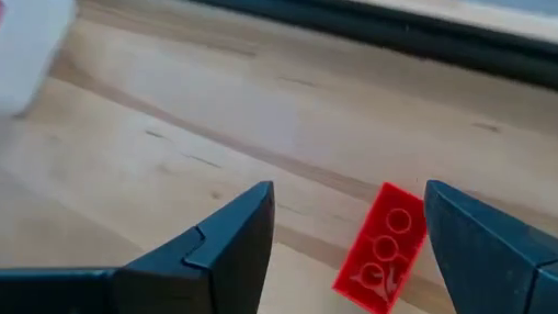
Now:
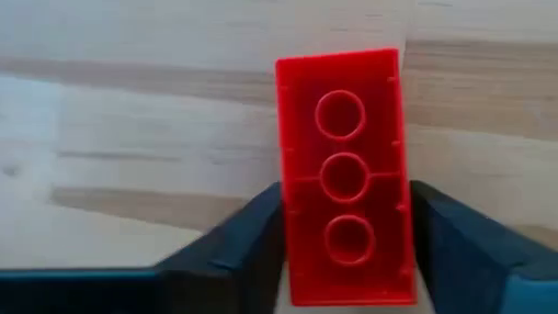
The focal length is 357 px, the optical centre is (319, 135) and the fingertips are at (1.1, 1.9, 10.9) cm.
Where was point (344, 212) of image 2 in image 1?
[376, 262]
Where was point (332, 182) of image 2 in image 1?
[381, 246]
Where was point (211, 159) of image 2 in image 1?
[321, 218]
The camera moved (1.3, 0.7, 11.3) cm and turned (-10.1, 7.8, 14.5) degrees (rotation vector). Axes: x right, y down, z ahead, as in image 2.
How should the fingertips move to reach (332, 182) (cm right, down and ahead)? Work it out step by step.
Same point in image 1: (381, 246)
Lens distortion: small
Without the rotation = (381, 246) rotated by (10.1, -7.8, -14.5) degrees = (348, 167)
Parallax in x = 348 - 332 = 16 px
Pixels from centre = 348 - 319 = 29 px
Depth = (focal length * move right - pixels from centre * move ahead) / parallax = (357 * 1.3 - 29 * 11.3) / 16 = (464.1 - 327.7) / 16 = 136.4 / 16 = 8.5 cm
Right of the camera = (x - centre x) * depth / focal length = (332 - 319) * 8.5 / 357 = 0.3 cm
Down from the camera = (y - centre y) * depth / focal length = (182 - 135) * 8.5 / 357 = 1.1 cm
Offset = (right, down, depth) - fingertips = (0.3, 1.1, 8.5) - (1.1, 1.9, 10.9) = (-0.8, -0.8, -2.4) cm
If I closed now, would that point be between the fingertips? maybe
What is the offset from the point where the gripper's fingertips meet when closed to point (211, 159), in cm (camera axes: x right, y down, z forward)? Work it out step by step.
Same point in image 1: (321, 218)
Lens distortion: small
Without the rotation = (321, 218) rotated by (10.1, -7.8, -14.5) degrees = (286, 157)
Parallax in x = 286 - 211 = 75 px
Pixels from centre = 286 - 319 = -33 px
Depth = (focal length * move right - pixels from centre * move ahead) / parallax = (357 * 1.3 - (-33) * 11.3) / 75 = (464.1 - (-372.9)) / 75 = 837 / 75 = 11.2 cm
Right of the camera = (x - centre x) * depth / focal length = (211 - 319) * 11.2 / 357 = -3.4 cm
Down from the camera = (y - centre y) * depth / focal length = (159 - 135) * 11.2 / 357 = 0.8 cm
Offset = (right, down, depth) - fingertips = (-3.4, 0.8, 11.2) - (1.1, 1.9, 10.9) = (-4.5, -1.1, 0.3) cm
If I closed now, would that point be between the fingertips? maybe
